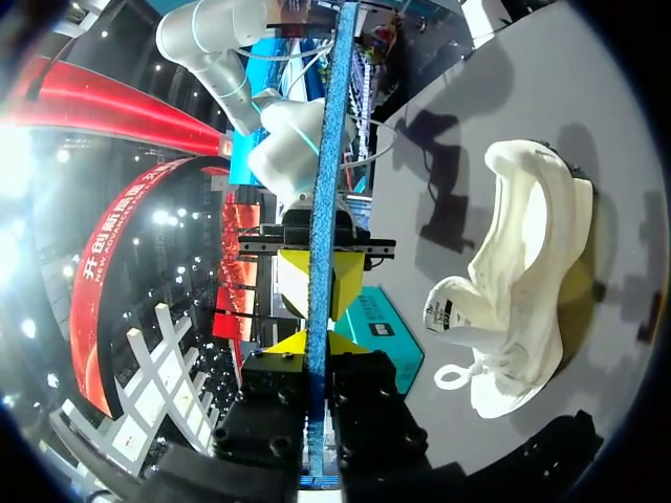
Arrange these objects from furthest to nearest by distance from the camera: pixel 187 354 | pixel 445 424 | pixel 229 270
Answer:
pixel 229 270 → pixel 187 354 → pixel 445 424

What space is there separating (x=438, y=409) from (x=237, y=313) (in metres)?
7.261

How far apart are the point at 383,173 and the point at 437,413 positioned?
0.769 metres

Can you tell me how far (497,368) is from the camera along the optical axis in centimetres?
13.5

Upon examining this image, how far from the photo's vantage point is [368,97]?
1954 mm

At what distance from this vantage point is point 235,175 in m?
2.021

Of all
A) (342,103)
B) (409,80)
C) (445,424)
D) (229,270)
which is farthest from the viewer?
(229,270)

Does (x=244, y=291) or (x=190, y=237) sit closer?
(x=190, y=237)

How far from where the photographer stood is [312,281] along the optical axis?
7.4cm

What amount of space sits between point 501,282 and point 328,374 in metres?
0.192

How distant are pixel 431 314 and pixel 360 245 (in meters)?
0.081

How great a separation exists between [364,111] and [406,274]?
2.131m

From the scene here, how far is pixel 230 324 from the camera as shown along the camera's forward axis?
654.4 centimetres

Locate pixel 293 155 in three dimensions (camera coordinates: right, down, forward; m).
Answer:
(-0.050, -0.137, 0.296)

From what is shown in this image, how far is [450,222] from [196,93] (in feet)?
23.113

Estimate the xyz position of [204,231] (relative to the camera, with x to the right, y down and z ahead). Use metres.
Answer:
(-3.846, -0.619, 6.195)

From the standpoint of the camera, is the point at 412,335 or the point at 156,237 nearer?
the point at 412,335

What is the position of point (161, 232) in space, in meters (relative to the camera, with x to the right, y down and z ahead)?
(-4.075, -0.460, 4.340)

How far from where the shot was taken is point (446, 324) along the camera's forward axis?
14.6cm

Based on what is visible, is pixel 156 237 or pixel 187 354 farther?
pixel 187 354

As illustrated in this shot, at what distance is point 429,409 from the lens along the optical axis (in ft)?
1.065

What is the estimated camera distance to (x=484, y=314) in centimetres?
15.9

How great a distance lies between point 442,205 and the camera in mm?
394
